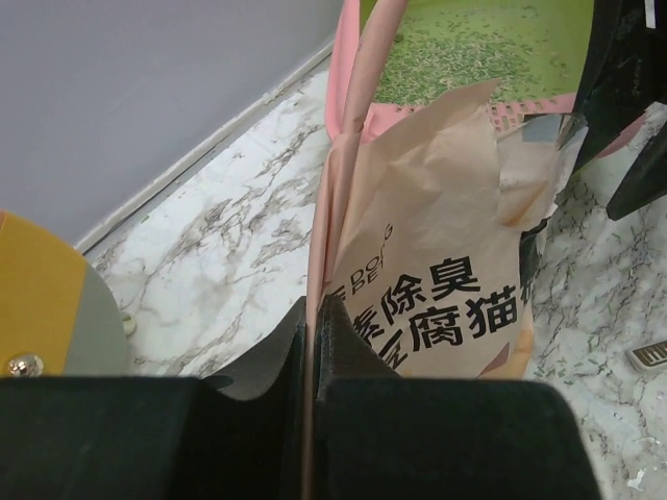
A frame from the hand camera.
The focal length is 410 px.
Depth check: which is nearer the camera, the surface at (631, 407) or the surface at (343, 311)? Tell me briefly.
the surface at (343, 311)

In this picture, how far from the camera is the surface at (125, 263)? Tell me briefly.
47.6 centimeters.

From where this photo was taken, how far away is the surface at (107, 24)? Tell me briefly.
That's 39.5 centimeters.

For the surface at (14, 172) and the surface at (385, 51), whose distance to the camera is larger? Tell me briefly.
That's the surface at (14, 172).

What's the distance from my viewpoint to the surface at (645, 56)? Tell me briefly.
The depth is 23.7 centimeters.

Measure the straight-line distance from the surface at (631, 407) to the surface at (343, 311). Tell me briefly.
It comes to 30.8 centimeters.

